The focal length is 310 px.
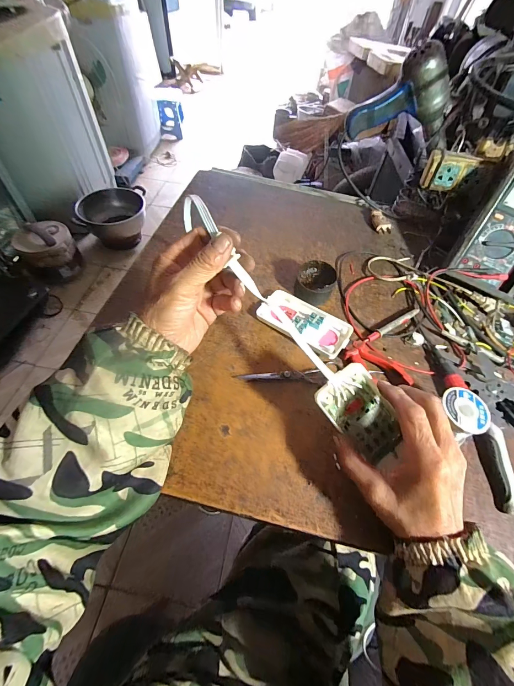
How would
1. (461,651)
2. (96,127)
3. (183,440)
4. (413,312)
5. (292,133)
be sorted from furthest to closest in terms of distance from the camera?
(292,133)
(96,127)
(413,312)
(183,440)
(461,651)

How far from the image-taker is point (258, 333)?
1.397ft

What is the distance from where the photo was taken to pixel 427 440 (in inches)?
10.03

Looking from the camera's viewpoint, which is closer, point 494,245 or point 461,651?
point 461,651

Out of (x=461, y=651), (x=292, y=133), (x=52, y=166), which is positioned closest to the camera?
(x=461, y=651)

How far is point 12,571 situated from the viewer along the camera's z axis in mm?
231

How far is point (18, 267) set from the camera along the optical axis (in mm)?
1272

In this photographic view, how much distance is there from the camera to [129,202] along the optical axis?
1520 mm

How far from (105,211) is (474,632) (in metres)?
1.823

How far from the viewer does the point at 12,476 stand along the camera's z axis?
23.8 centimetres

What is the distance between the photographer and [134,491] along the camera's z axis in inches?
11.56

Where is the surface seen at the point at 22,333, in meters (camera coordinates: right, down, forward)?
(-0.962, -0.042, 1.287)

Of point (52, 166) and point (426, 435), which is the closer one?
point (426, 435)

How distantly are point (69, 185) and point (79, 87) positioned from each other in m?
0.428

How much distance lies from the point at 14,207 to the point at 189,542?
4.875ft

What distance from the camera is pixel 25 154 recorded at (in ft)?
4.164

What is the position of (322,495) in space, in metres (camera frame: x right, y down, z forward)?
(0.069, 0.158, 0.324)

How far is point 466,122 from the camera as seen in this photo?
1.625 ft

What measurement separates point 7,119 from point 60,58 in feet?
1.147

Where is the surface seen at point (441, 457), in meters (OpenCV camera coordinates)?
(0.148, 0.091, 0.247)

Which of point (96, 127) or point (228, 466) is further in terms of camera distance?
point (96, 127)

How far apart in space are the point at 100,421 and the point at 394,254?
1.727 ft

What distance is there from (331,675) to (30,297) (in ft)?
4.793
